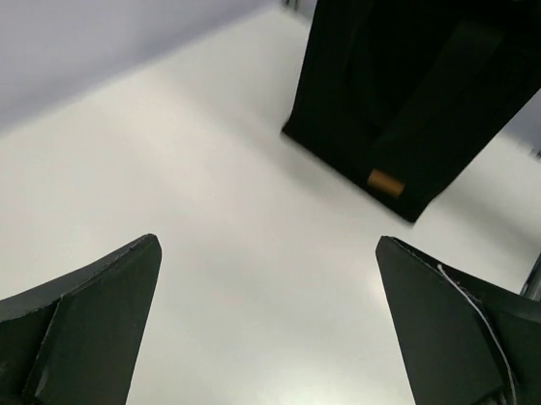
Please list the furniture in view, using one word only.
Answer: Table
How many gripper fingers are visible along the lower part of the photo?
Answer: Two gripper fingers are visible.
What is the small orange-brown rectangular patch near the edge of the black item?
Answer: A small tag or label
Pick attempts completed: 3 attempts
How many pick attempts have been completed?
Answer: 3 attempts
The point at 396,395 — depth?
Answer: 413 mm.
